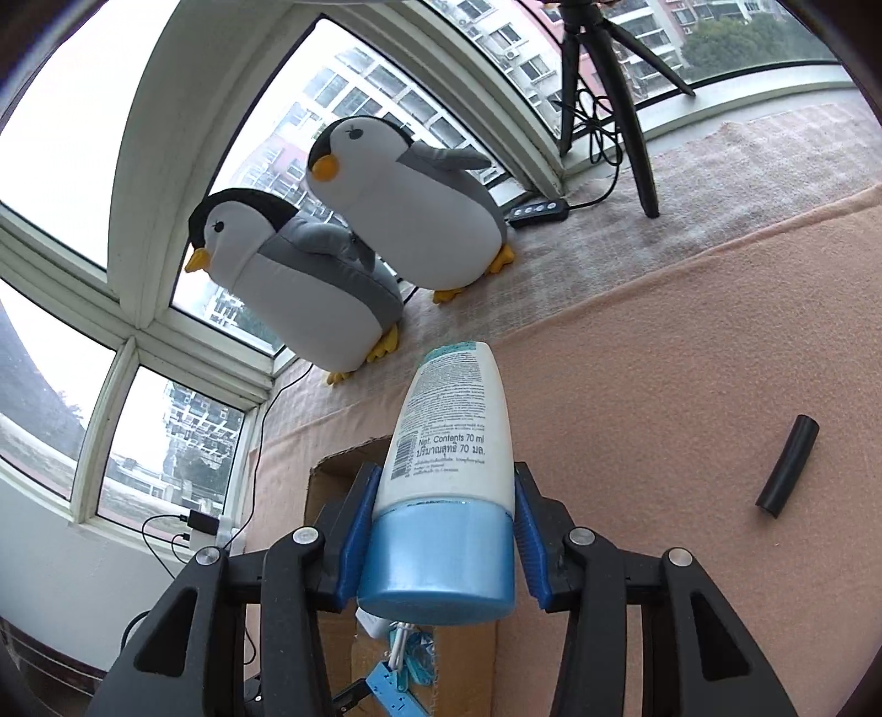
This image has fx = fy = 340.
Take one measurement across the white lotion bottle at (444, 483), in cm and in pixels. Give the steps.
Real span ≈ 3.9 cm
Opposite edges: (380, 483), (513, 483)
Span in pixels = 513 - 380 = 133 px
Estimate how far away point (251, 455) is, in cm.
64.1
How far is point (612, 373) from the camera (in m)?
0.20
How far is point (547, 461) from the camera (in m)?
0.21
